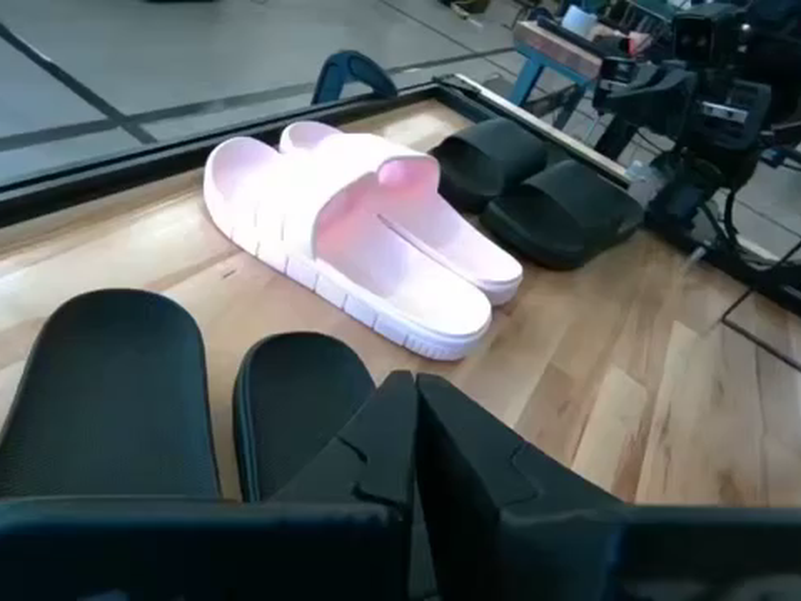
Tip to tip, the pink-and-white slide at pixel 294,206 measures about 24.4 centimeters.
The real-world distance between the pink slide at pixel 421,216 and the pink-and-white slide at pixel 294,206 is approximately 13.6 centimeters.
